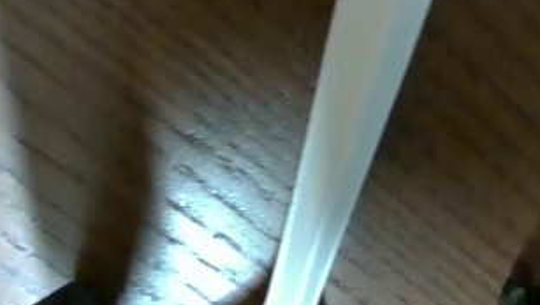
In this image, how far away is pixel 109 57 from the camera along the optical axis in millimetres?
80

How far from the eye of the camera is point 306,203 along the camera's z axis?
0.282 feet

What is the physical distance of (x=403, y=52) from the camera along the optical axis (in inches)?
3.03

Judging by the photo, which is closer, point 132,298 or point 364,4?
point 364,4

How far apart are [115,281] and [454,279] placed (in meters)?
0.056

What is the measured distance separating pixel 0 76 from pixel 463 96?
66 mm

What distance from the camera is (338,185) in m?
0.085

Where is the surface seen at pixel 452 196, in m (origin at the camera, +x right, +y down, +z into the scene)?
(0.028, 0.007, 0.088)

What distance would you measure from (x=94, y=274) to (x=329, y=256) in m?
0.039

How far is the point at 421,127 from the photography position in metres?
0.083

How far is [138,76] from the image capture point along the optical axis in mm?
81

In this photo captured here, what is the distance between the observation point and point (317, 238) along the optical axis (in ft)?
0.289

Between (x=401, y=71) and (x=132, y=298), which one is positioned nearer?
(x=401, y=71)

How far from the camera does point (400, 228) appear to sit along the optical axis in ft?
0.298

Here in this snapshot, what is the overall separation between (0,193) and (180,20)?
40mm

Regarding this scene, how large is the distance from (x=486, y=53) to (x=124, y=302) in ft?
0.231

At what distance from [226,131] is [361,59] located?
2.2 centimetres

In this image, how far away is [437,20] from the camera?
0.076m

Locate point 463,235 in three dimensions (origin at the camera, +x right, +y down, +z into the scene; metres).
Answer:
(0.031, 0.013, 0.091)

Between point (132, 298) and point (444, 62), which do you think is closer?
point (444, 62)

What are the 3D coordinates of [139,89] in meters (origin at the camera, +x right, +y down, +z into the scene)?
(-0.018, -0.009, 0.082)
